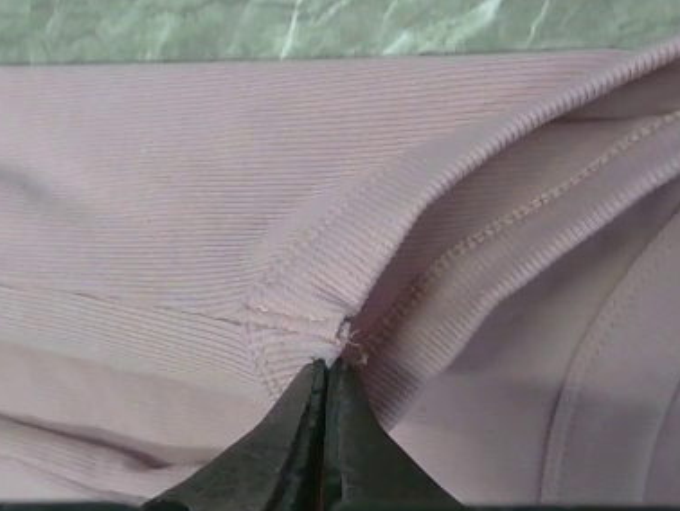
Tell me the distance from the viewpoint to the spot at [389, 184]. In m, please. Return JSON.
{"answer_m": 0.163}

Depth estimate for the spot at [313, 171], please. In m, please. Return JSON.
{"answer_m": 0.186}

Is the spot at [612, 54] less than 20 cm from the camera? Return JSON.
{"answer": true}

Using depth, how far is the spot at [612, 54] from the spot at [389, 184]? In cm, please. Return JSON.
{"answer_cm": 6.2}

